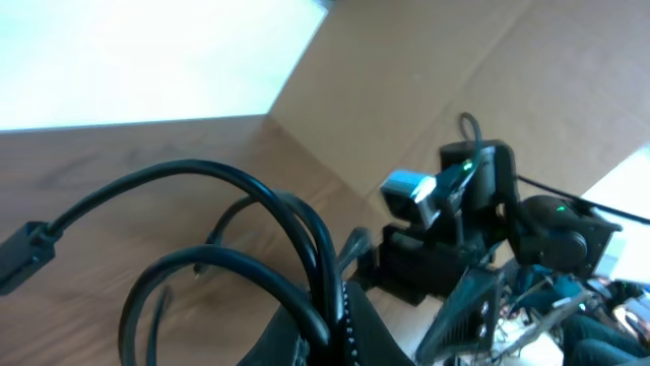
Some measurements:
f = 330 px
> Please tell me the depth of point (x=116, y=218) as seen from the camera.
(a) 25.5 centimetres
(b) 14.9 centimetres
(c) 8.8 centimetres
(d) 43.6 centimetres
(d)
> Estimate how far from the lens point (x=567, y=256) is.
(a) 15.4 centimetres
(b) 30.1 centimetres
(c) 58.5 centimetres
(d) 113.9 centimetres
(b)
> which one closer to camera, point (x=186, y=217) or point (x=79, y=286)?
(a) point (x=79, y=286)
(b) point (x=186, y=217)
(a)
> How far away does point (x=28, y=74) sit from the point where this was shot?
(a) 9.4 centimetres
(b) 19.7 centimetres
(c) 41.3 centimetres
(c)
